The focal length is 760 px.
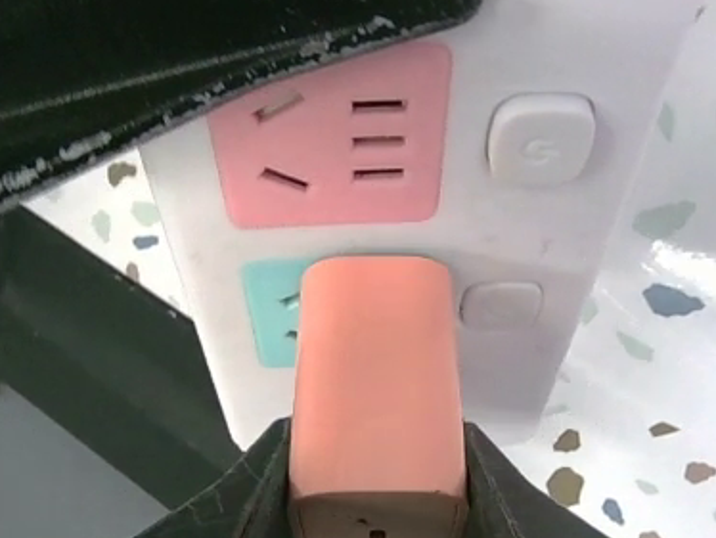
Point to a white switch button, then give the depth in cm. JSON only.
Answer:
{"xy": [540, 136], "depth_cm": 11.1}

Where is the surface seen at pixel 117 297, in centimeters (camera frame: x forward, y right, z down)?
(38.4, -12.1, 1.5)

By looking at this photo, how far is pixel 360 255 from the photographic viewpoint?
0.424 ft

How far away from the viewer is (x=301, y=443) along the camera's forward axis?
0.363 ft

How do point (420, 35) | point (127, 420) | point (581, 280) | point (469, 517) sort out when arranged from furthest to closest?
point (127, 420), point (581, 280), point (469, 517), point (420, 35)

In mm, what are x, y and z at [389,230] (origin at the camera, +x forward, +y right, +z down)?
(126, 5, -6)

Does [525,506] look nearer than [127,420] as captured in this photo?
Yes

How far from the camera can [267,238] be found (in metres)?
0.128

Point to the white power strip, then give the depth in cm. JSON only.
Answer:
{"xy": [602, 12], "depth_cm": 10.1}

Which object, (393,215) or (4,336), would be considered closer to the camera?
(393,215)

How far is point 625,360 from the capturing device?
27.0cm

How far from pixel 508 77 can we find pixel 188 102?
4.4 centimetres

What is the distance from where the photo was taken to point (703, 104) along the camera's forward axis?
0.239 m

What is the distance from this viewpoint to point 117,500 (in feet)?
1.390

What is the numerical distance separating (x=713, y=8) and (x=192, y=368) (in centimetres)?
26.7

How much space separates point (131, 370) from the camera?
1.282ft

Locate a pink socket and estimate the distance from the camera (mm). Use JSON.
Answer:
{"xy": [334, 136], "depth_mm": 113}

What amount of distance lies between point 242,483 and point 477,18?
0.233 feet

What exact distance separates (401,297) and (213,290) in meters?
0.036

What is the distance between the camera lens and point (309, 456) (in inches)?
4.28
